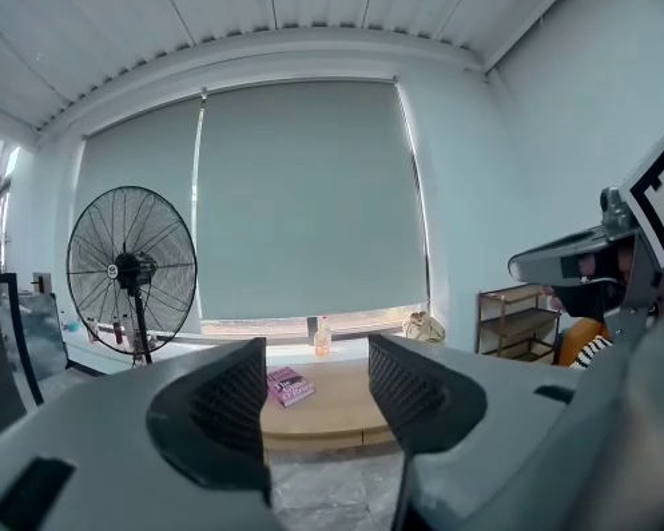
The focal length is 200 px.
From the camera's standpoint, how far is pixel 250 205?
52.30 inches

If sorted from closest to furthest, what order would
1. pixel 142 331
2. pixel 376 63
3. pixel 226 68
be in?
pixel 142 331, pixel 226 68, pixel 376 63

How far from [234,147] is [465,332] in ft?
7.285

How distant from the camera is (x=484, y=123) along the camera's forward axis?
4.171ft

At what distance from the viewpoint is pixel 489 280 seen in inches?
52.09

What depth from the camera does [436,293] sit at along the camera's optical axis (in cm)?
144.4

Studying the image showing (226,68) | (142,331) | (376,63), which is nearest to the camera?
(142,331)

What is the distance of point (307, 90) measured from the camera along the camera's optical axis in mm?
1307

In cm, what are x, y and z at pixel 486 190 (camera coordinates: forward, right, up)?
(129.1, 121.4, 54.3)

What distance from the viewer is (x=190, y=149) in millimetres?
1249

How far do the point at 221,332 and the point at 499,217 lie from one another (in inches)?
93.49

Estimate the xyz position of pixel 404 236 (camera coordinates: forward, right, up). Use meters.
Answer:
(1.452, 0.539, 0.212)

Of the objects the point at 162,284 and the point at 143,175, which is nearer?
the point at 162,284

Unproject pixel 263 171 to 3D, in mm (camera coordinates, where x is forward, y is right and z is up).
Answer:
(1322, -499, 682)

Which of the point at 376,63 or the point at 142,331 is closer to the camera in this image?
the point at 142,331

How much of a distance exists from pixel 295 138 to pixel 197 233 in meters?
1.046

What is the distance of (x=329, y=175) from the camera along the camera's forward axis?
1.370 meters

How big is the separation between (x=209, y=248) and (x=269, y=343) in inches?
33.44

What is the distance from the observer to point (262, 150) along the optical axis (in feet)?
4.294

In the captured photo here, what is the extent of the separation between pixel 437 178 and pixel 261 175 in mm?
1269

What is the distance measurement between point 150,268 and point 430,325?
165.5cm

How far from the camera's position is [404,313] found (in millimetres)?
1644
